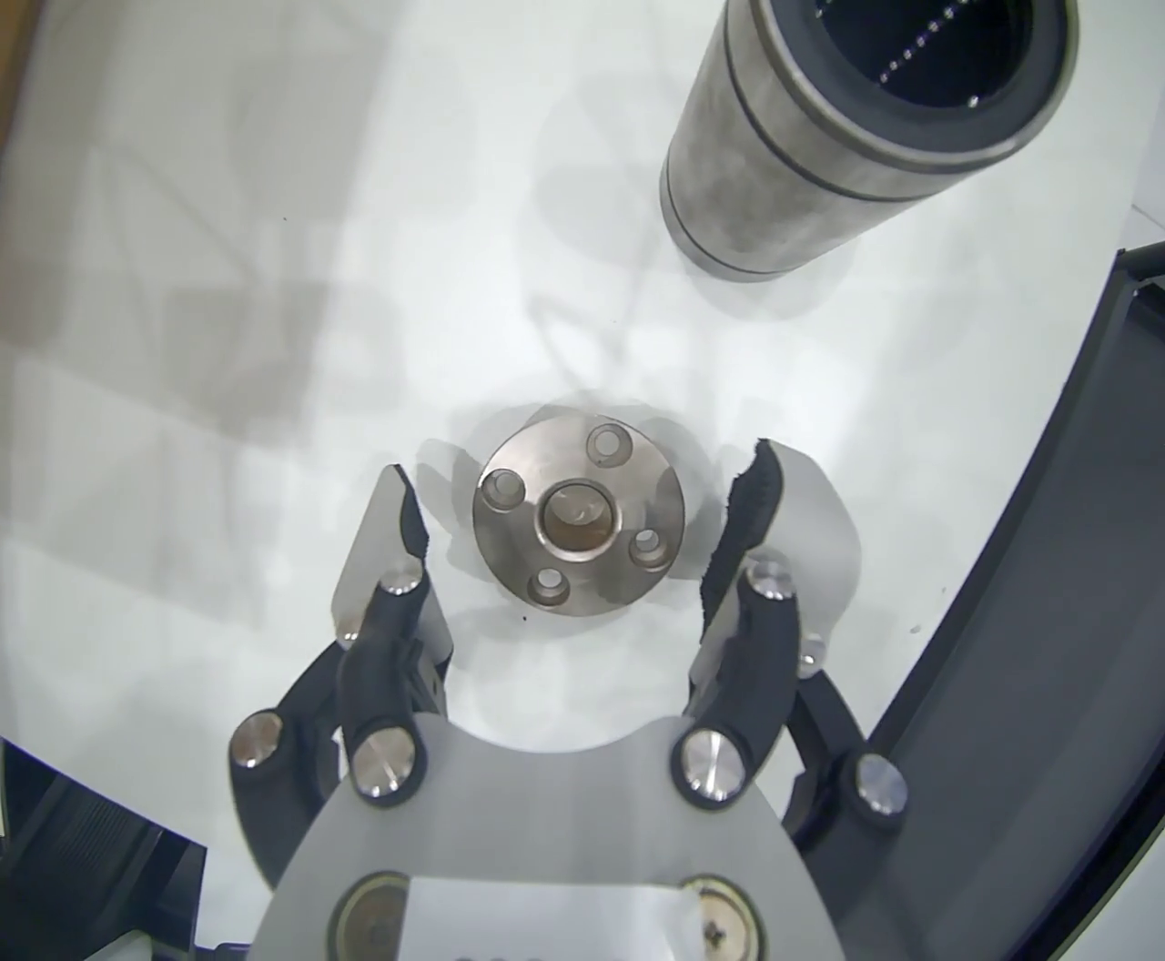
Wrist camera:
### Depth-wise, which is further back, the table @ column 226, row 273 or the cylinder @ column 803, row 146?
A: the cylinder
B: the table
B: the table

### depth of the round flange @ column 576, row 521
A: 11 centimeters
B: 16 centimeters
A: 11 centimeters

### how wide would u say the round flange @ column 576, row 521 is
A: 4 centimeters
B: 5 centimeters
C: 2 centimeters
B: 5 centimeters

